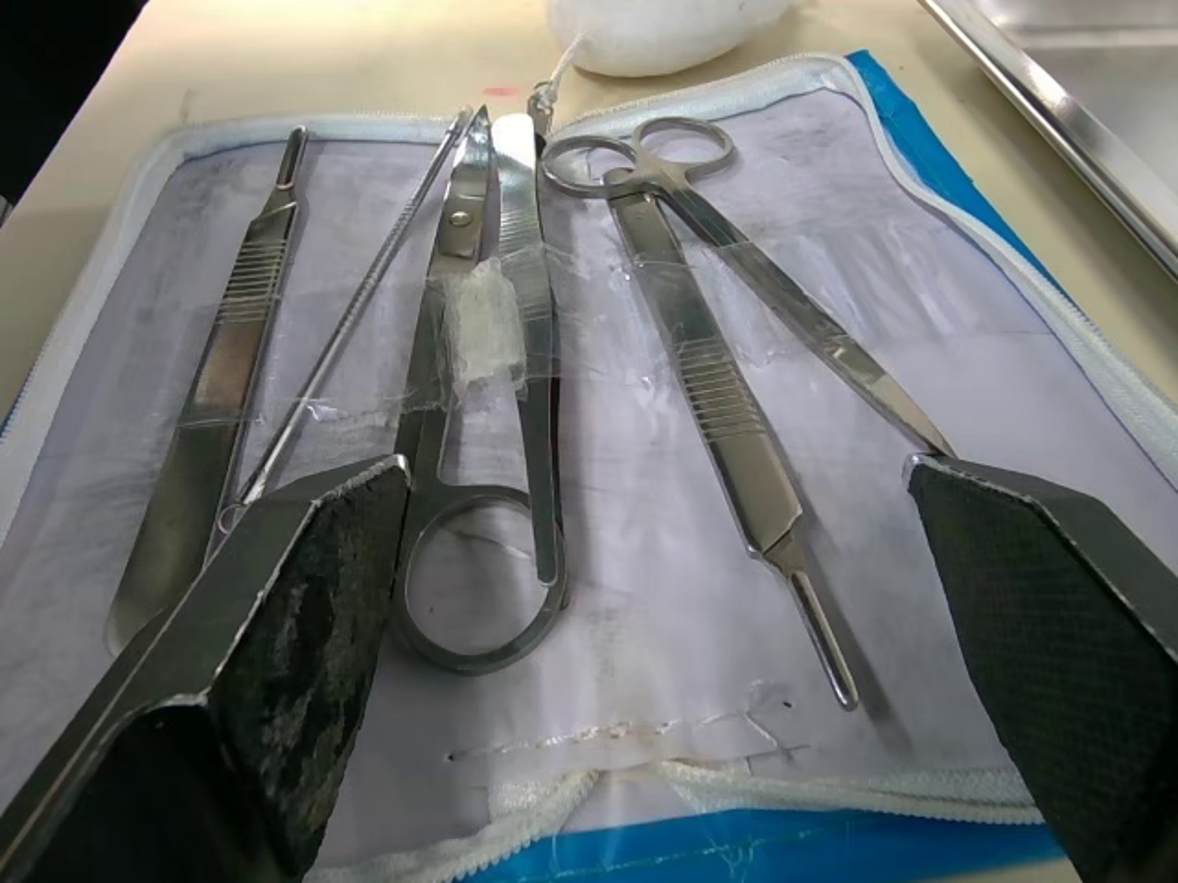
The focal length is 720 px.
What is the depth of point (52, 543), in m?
0.097
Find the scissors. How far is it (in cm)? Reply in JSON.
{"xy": [435, 501], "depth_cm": 10.3}
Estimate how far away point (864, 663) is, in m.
0.086
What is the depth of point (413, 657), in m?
0.089
